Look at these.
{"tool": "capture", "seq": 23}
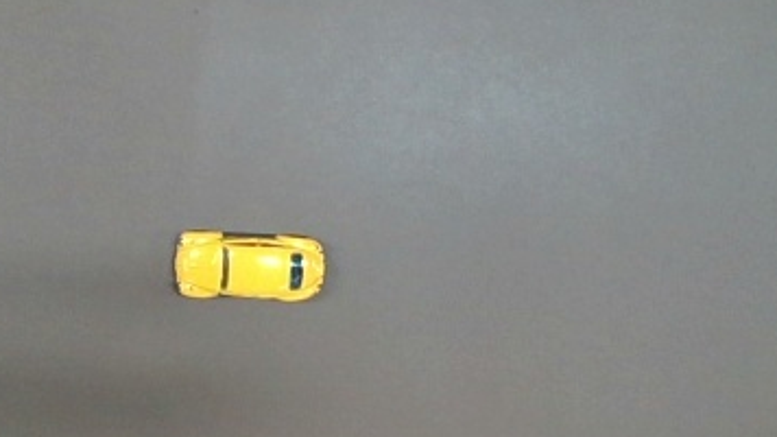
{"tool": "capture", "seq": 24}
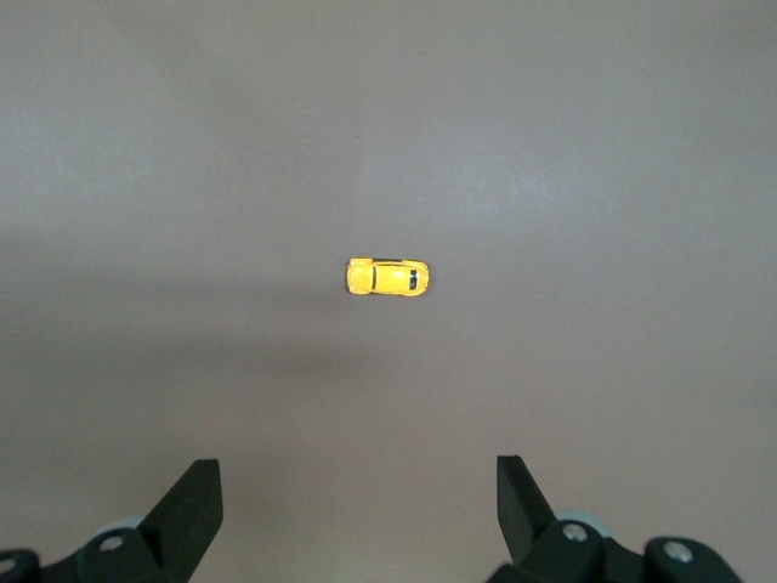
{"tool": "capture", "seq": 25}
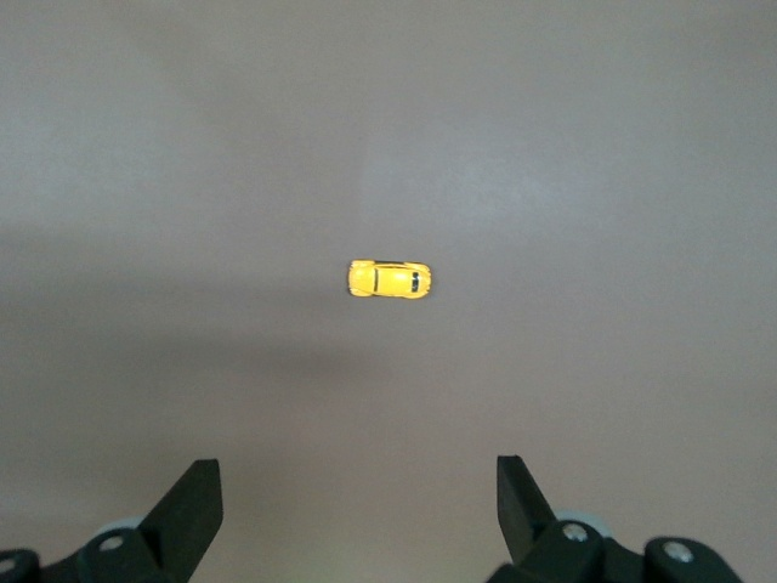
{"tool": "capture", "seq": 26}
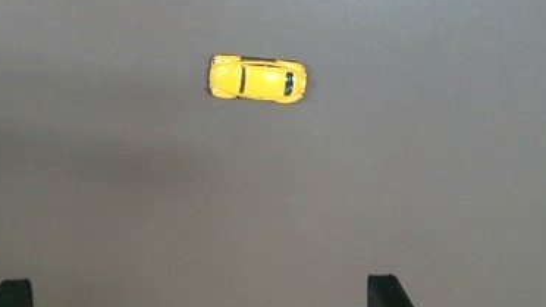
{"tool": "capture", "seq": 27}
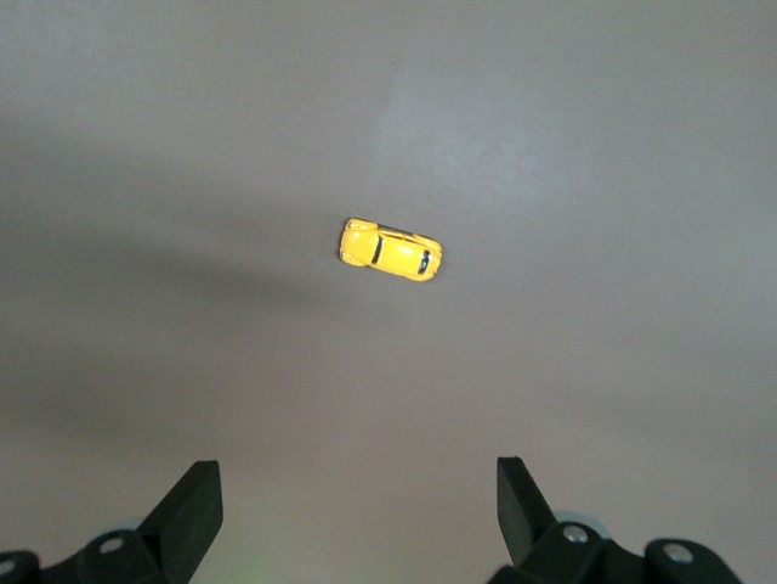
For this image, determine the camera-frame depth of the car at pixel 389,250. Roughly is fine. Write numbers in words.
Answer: Forty-six centimetres
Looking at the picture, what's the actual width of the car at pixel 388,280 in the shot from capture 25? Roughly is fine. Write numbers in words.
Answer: Four centimetres
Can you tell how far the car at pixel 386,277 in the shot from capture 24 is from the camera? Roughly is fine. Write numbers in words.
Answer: Fifty-nine centimetres
